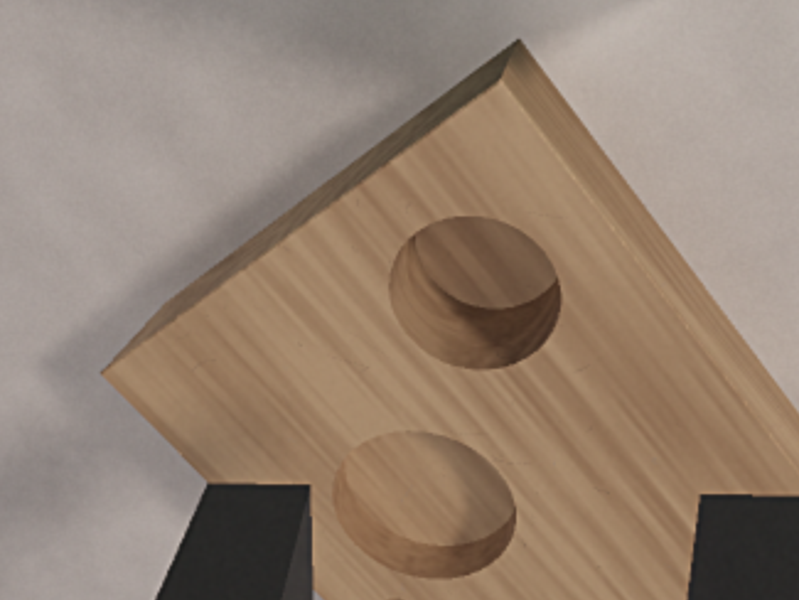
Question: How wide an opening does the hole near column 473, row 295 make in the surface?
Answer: 4cm.

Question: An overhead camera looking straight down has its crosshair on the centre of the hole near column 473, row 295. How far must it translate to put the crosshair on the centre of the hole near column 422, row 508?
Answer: 6cm.

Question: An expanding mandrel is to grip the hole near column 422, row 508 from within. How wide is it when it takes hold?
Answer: 5cm.

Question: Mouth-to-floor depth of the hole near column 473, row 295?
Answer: 3cm.

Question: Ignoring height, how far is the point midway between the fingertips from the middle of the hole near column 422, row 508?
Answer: 8cm.

